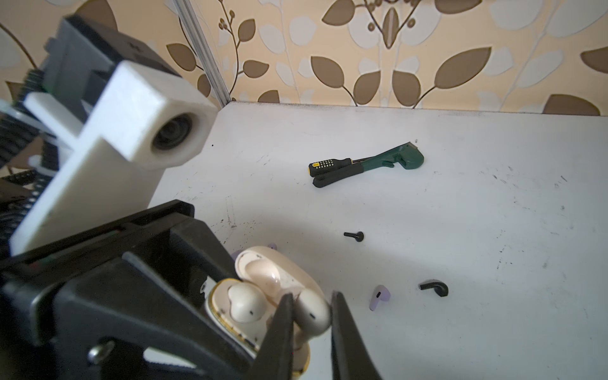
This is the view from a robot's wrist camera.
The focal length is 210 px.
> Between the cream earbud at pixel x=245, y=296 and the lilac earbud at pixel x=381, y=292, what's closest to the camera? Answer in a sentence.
When the cream earbud at pixel x=245, y=296 and the lilac earbud at pixel x=381, y=292 are compared by distance to the camera, the closer is the cream earbud.
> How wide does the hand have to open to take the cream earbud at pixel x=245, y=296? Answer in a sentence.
Side to side, the width of the cream earbud at pixel x=245, y=296 is about 1.6 cm.
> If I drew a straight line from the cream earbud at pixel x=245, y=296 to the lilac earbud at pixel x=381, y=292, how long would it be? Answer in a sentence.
A string stretched from the cream earbud at pixel x=245, y=296 to the lilac earbud at pixel x=381, y=292 would measure 23.7 cm.
